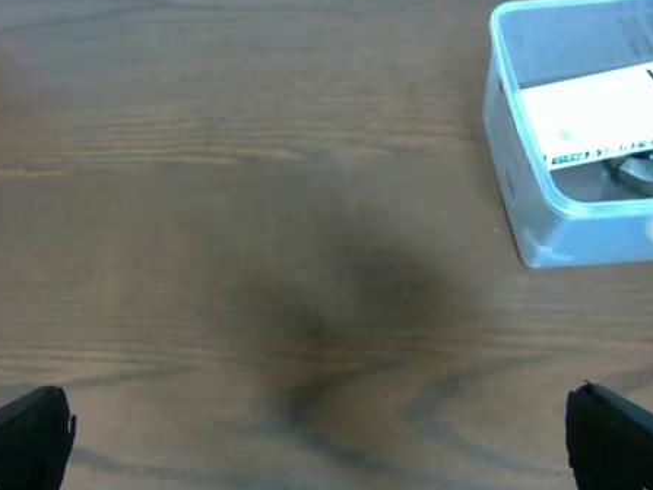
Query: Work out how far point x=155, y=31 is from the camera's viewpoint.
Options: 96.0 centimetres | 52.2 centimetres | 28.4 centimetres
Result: 52.2 centimetres
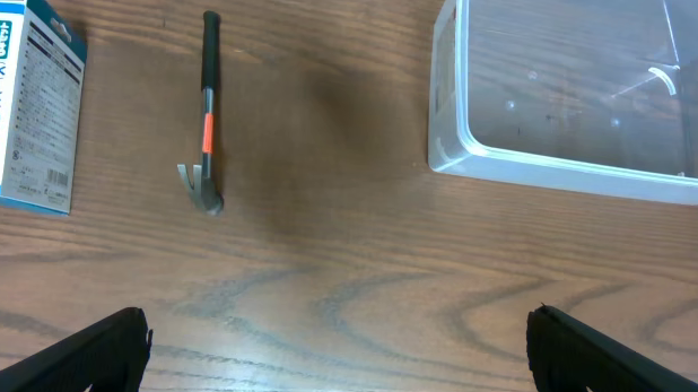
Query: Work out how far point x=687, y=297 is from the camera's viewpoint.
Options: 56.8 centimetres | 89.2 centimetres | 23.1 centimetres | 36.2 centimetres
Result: 36.2 centimetres
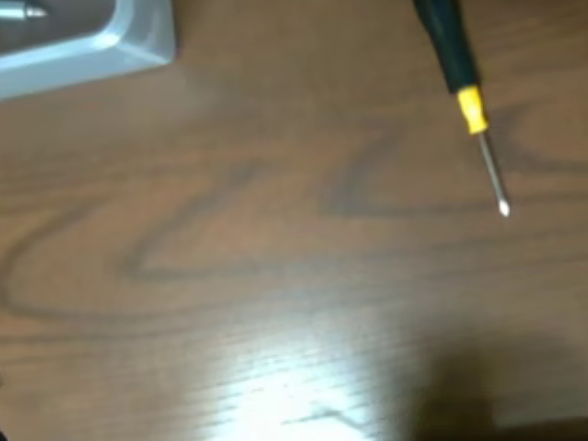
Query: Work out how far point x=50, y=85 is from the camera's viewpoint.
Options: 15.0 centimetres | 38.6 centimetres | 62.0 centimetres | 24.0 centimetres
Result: 38.6 centimetres
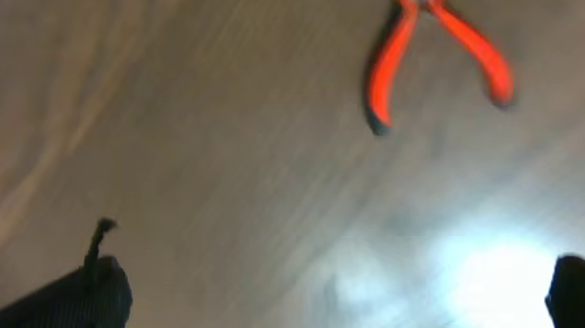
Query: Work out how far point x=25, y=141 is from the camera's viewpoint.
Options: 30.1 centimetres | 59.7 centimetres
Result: 30.1 centimetres
